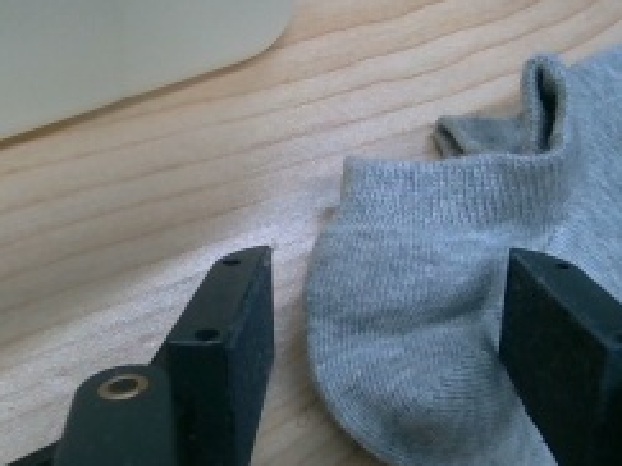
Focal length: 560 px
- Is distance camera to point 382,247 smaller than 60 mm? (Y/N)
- N
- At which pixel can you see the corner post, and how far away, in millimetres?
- no corner post in this image
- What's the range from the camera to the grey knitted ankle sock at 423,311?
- 149 mm
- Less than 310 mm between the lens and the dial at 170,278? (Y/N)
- dial not visible
